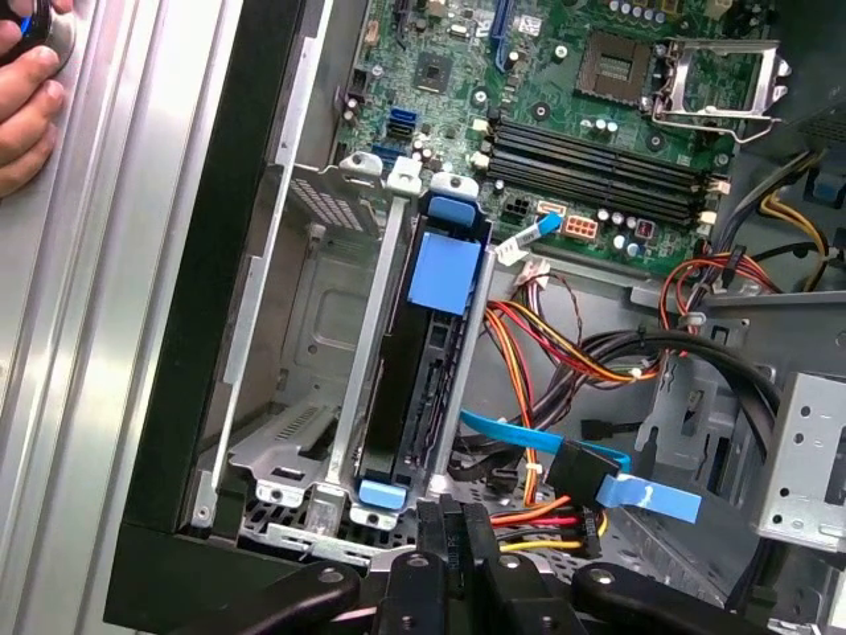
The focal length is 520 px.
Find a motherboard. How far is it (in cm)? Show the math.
Position in the image: (521, 95)
Opposite edges: (355, 67), (733, 143)
Apparent span = sqrt((733 - 355)^2 + (143 - 67)^2) = 386 px
True span ≈ 24.0 cm
Distance from the camera = focal length * true span / apparent span = 520 * 24.0 / 386 = 32.3 cm
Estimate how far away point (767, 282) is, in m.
0.286
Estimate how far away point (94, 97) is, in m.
0.342
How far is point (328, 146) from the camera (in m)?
0.319
